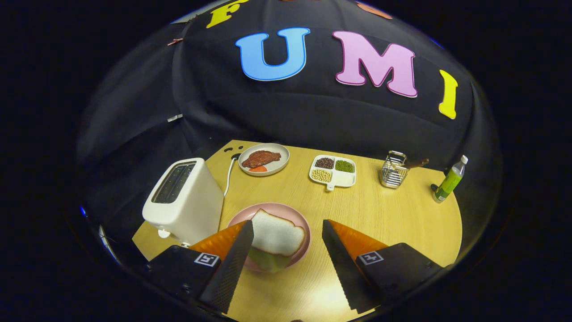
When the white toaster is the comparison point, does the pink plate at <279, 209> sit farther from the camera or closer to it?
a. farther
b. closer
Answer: a
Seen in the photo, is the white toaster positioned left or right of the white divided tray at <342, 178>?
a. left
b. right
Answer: a
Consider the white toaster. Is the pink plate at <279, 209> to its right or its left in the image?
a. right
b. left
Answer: a
